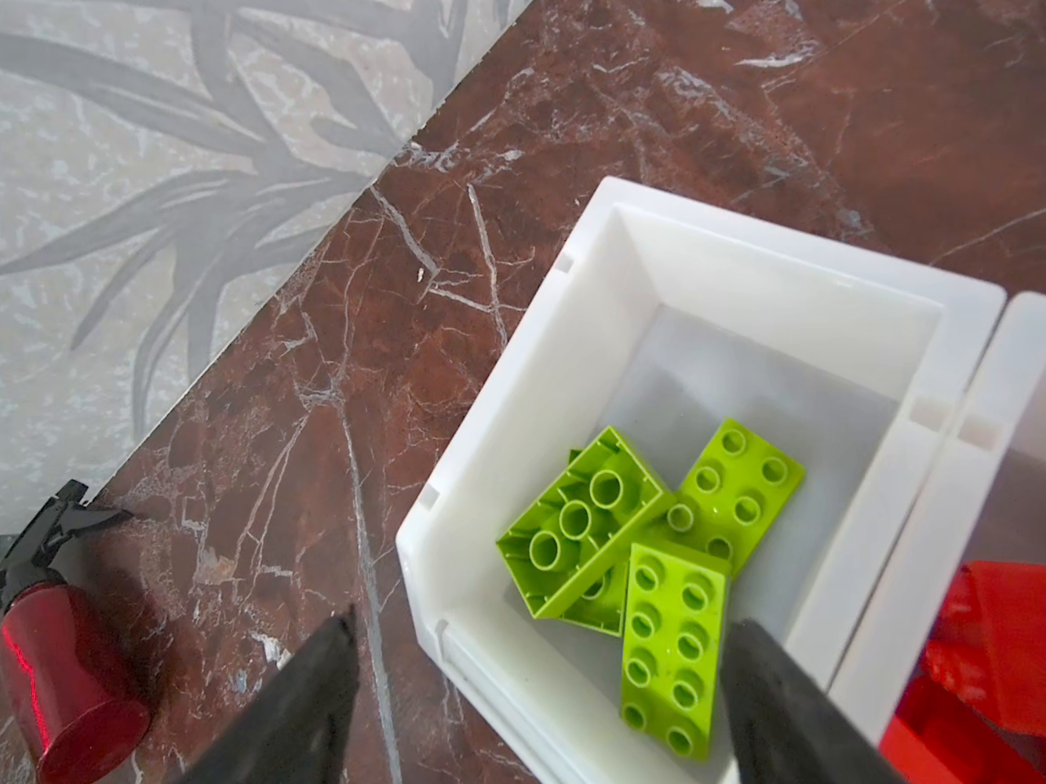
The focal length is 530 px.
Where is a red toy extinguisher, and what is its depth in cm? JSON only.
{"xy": [62, 667], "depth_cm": 28.8}
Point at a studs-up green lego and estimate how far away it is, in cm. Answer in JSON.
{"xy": [679, 579], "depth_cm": 17.6}
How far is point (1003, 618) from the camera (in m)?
0.118
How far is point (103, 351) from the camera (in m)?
0.419
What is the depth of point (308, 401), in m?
0.334
